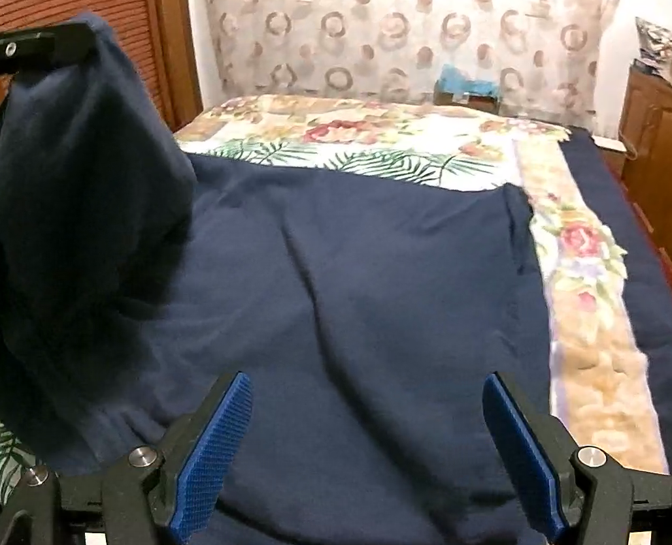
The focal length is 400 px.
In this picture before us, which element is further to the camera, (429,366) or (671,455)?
(671,455)

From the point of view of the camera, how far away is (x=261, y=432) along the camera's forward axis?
7.74 inches

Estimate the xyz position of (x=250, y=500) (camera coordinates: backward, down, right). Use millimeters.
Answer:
(-166, 106, -42)

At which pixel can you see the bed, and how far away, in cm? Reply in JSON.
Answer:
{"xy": [599, 401], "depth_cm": 46.2}

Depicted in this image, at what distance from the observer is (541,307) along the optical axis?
0.796 feet

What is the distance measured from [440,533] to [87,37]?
0.908ft

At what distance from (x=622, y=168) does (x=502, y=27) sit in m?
0.96

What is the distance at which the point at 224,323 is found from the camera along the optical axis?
0.867 feet

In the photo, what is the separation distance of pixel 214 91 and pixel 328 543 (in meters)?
2.55

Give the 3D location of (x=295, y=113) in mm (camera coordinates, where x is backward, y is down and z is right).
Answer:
(-1422, -587, -155)

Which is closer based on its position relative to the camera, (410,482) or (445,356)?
(410,482)

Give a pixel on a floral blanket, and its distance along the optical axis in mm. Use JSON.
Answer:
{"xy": [370, 134], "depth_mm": 1231}

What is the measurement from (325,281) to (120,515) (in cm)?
22.6

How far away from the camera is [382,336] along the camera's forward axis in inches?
9.03

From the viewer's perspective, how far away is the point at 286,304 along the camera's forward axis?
0.897 ft

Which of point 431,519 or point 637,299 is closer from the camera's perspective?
point 431,519

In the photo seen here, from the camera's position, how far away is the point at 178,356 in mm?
247

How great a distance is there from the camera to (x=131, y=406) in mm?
219

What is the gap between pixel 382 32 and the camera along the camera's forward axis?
5.972 feet
